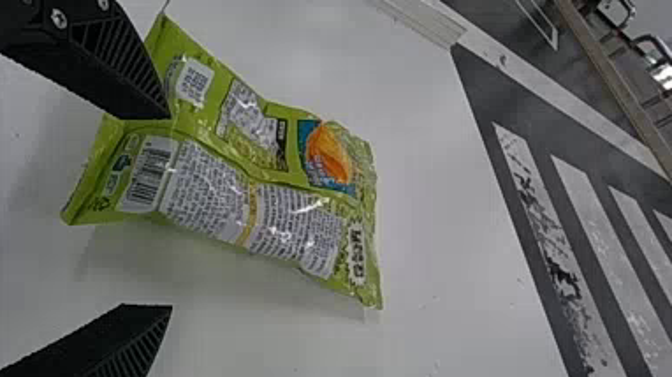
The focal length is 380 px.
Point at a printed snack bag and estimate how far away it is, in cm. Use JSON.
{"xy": [248, 171], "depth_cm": 26.5}
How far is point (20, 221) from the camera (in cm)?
21.8
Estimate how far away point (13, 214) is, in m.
0.218
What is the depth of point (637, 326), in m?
2.401
